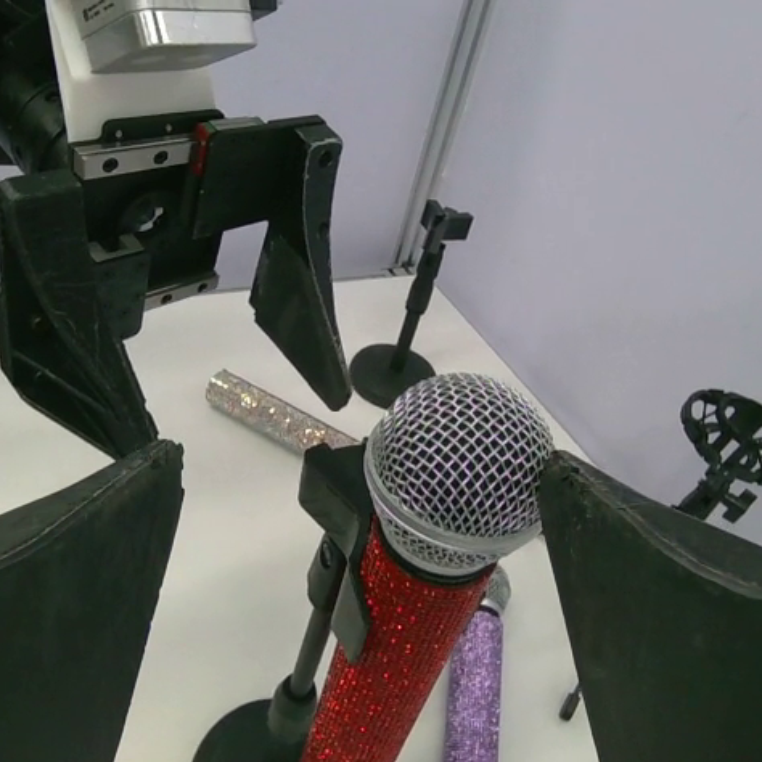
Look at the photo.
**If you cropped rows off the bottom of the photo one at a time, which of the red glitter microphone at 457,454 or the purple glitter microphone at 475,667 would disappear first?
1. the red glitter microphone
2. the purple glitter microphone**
2.

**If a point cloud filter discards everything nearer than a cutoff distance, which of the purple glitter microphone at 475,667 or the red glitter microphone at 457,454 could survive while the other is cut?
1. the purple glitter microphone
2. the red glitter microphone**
1.

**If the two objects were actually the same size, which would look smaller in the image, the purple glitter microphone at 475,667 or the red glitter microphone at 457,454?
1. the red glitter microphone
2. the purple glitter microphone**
2.

